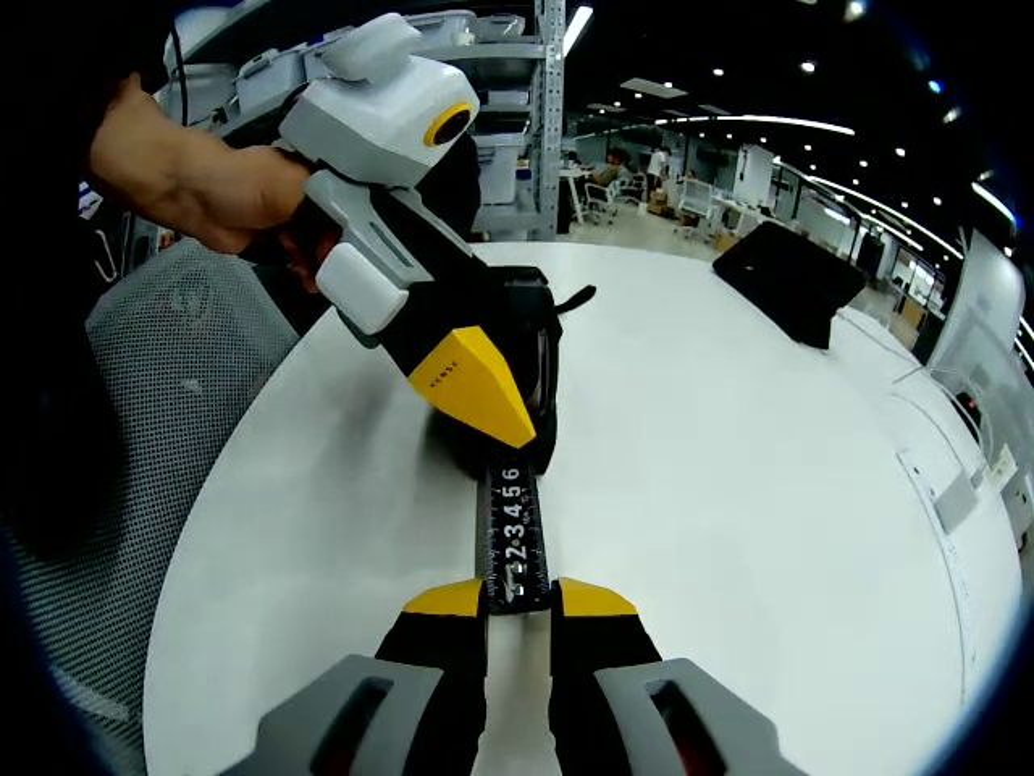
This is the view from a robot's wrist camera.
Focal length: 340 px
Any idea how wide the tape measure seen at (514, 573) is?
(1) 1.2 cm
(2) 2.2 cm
2

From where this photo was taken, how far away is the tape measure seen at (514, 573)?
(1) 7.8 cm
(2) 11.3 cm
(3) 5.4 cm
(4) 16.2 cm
2

